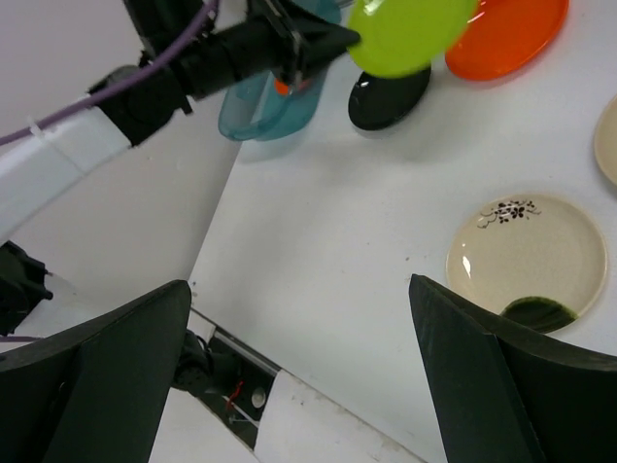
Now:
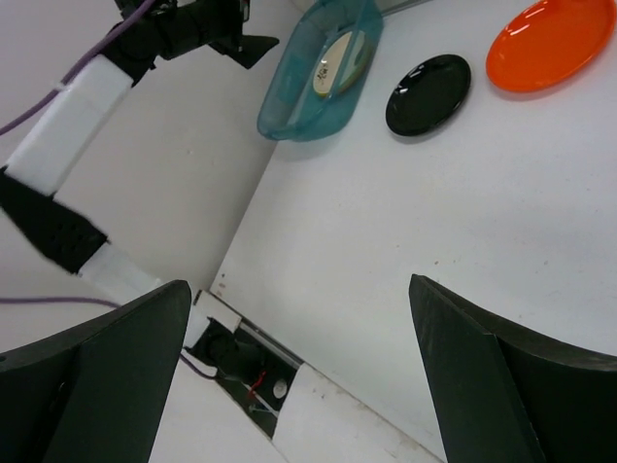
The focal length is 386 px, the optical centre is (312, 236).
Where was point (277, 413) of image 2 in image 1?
[257, 423]
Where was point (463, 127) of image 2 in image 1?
[426, 119]
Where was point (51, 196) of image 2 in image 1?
moved
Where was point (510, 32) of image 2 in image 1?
[467, 20]
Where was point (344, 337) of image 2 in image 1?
[320, 340]
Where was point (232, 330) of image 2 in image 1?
[207, 340]
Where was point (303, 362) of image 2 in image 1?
[280, 368]
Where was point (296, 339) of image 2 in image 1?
[272, 346]
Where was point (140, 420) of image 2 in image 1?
on the gripper
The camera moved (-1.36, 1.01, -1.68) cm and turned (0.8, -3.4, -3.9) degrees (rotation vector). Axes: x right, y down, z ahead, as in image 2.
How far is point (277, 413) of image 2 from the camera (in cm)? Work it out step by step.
Same point in image 1: (257, 423)
Lens distortion: small
Corrected for the turn = (257, 423) rotated by (-0.8, 3.4, 3.9) degrees = (267, 425)
Shift in y = 425 - 413 = 12 px
Pixels from centre = 425 - 236 = 189 px
Depth = (focal length * move down - pixels from centre * move ahead) / shift = (386 * 1.01 - 189 * (-1.68)) / 12 = (389.86 - (-317.52)) / 12 = 707.38 / 12 = 58.9 cm
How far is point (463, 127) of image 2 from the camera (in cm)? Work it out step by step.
Same point in image 1: (426, 119)
Lens distortion: small
Corrected for the turn = (426, 119) rotated by (-0.8, 3.4, 3.9) degrees = (459, 131)
Shift in x = 459 - 463 = -4 px, too small to triangulate
Depth ≈ 55.2 cm
